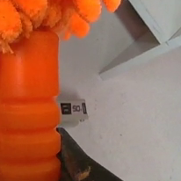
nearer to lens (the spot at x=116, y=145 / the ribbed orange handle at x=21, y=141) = The ribbed orange handle at x=21, y=141
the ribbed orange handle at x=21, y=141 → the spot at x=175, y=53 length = 49.4 cm
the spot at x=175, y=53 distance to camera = 56.6 cm
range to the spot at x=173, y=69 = 55.5 cm
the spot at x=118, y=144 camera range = 46.0 cm
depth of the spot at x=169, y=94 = 53.6 cm
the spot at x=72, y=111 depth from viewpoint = 38.7 cm
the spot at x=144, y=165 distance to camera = 47.5 cm
